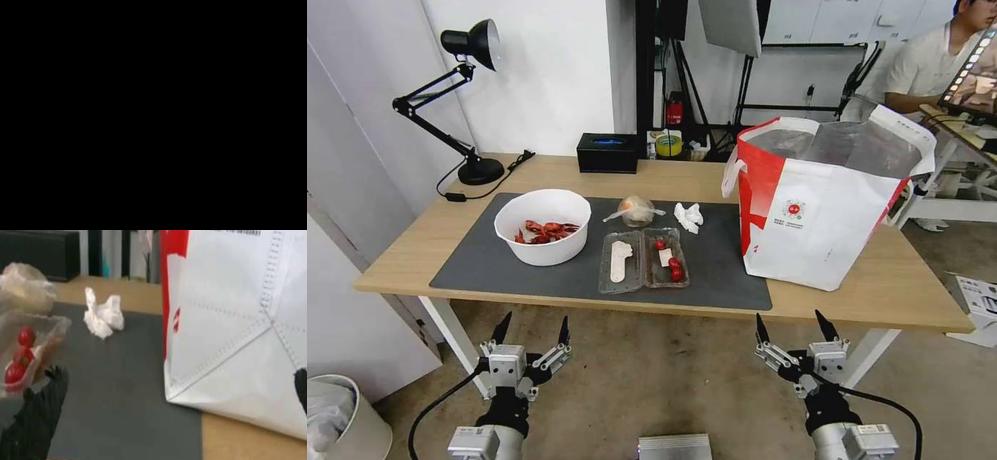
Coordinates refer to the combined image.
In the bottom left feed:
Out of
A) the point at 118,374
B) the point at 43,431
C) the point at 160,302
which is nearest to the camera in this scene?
the point at 43,431

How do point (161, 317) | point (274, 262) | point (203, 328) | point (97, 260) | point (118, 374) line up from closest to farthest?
point (274, 262) → point (203, 328) → point (118, 374) → point (161, 317) → point (97, 260)

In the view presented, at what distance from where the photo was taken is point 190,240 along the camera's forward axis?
30.2 cm

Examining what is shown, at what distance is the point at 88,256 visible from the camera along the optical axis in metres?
1.041

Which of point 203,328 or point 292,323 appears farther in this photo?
point 203,328

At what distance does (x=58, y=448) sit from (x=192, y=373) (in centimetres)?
15.5

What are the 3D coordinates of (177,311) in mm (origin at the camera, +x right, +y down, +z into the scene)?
(28, -27, 320)

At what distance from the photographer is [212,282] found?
0.973 feet

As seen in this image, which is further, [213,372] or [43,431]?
[213,372]

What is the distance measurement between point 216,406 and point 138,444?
96 mm

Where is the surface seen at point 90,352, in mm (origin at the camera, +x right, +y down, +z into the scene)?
(-97, 10, 438)

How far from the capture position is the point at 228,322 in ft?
0.966

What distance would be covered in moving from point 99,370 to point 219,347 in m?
0.176

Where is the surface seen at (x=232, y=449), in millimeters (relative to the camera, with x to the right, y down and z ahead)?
(83, 82, 284)

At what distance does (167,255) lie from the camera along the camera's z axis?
0.337 m

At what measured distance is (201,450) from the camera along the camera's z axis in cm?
27.9

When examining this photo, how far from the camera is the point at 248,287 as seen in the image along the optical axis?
28.1 cm

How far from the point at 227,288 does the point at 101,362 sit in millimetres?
206

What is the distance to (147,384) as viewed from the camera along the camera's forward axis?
0.374 meters

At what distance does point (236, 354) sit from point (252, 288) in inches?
2.09

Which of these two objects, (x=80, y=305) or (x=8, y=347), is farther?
(x=80, y=305)

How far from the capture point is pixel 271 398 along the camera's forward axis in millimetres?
289

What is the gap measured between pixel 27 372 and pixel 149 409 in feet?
0.455
